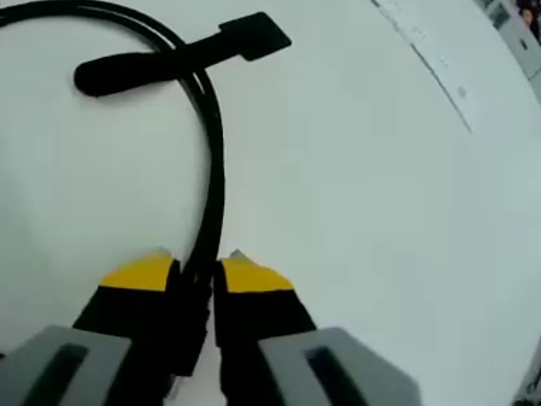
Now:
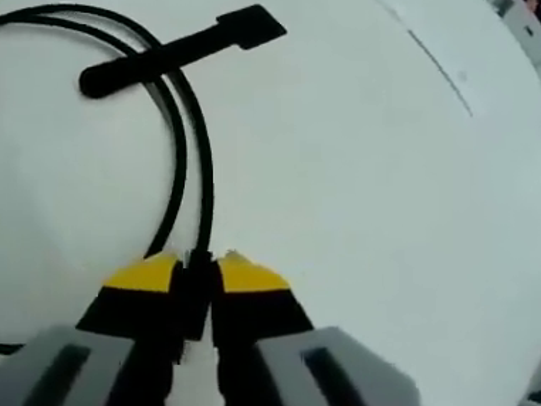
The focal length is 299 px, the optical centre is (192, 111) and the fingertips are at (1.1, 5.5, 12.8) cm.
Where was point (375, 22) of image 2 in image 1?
[378, 33]
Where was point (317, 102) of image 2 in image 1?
[320, 116]
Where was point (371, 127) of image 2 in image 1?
[371, 141]
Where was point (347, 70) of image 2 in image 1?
[350, 83]
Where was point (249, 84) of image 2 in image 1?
[253, 93]
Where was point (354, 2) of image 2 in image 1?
[358, 11]
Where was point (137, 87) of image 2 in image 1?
[137, 94]
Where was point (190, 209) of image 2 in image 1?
[190, 213]
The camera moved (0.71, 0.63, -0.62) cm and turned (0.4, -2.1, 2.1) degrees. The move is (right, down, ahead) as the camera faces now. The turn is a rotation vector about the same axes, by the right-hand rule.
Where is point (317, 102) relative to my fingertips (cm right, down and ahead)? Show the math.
Same point in image 1: (320, 116)
Lens distortion: small
With the camera's turn undone = (320, 116) rotated by (-0.4, 2.1, -2.1) degrees = (333, 113)
Disparity in x = 333 - 317 = 16 px
Pixels from centre = 333 - 192 = 141 px
Depth = (focal length · move right - pixels from centre · move ahead) / disparity = (299 · 0.71 - 141 · (-0.62)) / 16 = (212.29 - (-87.42)) / 16 = 299.71 / 16 = 18.7 cm
Right of the camera ≈ 8.3 cm
Down from the camera ≈ -0.6 cm
Offset = (right, down, depth) - fingertips = (8.3, -0.6, 18.7) - (1.1, 5.5, 12.8) = (7.2, -6.1, 5.9) cm
Is that point where the fingertips would close? no
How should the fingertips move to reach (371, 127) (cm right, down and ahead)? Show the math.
Same point in image 1: (371, 141)
Lens distortion: too large to triangulate
Depth ≈ 17.5 cm
Right of the camera ≈ 12.0 cm
Down from the camera ≈ 1.0 cm
Offset = (right, down, depth) - fingertips = (12.0, 1.0, 17.5) - (1.1, 5.5, 12.8) = (10.9, -4.5, 4.7) cm
Is that point where the fingertips would close? no
